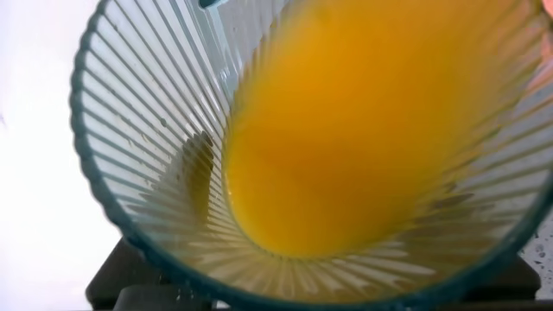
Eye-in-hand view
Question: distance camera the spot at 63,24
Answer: The spot at 63,24 sits about 29.1 cm away.

